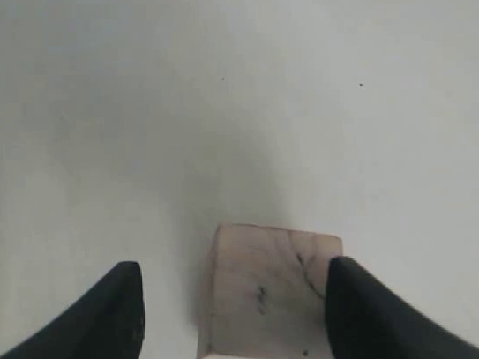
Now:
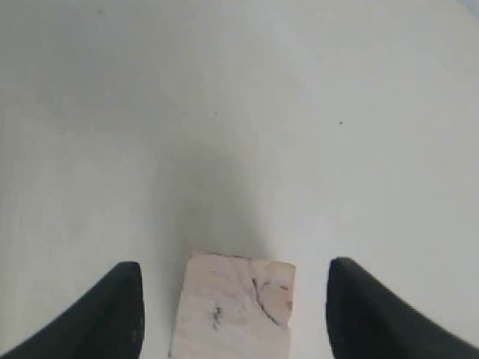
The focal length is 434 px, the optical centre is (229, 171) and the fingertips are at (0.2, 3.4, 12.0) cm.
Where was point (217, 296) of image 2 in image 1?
[259, 275]
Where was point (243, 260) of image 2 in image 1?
[282, 232]
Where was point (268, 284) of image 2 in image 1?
[315, 259]
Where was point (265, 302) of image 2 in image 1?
[314, 279]
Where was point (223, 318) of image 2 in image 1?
[269, 299]
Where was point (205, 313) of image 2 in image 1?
[247, 295]
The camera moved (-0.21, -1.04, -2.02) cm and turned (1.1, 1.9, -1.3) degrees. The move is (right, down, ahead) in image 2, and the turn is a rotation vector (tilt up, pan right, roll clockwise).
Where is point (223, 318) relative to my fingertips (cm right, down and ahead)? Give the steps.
Same point in image 1: (269, 299)
Lens distortion: too large to triangulate
Depth ≈ 15.5 cm
Right of the camera = (x - centre x) × depth / focal length = (223 - 229) × 15.5 / 434 = -0.2 cm
Down from the camera = (y - centre y) × depth / focal length = (318 - 171) × 15.5 / 434 = 5.2 cm
From the fingertips = (right, down, depth) - fingertips = (-0.2, 5.2, 15.5) - (0.2, 3.4, 12.0) = (-0.4, 1.8, 3.5) cm
If I closed now, would that point be between the fingertips? no
